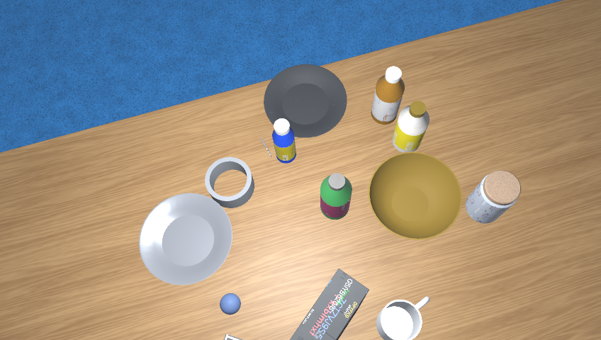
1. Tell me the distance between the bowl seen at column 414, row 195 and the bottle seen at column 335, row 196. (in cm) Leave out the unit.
20.8
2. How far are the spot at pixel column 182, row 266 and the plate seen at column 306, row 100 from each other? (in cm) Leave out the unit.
44.4
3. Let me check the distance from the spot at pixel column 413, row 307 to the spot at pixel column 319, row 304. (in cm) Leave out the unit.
25.7
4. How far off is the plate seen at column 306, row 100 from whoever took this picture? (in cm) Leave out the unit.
117.1
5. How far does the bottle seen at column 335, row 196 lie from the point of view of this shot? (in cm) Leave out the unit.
96.3
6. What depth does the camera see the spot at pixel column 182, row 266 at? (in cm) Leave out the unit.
104.5
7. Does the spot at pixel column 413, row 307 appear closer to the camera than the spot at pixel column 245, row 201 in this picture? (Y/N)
Y
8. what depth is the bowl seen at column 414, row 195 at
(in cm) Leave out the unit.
108.2
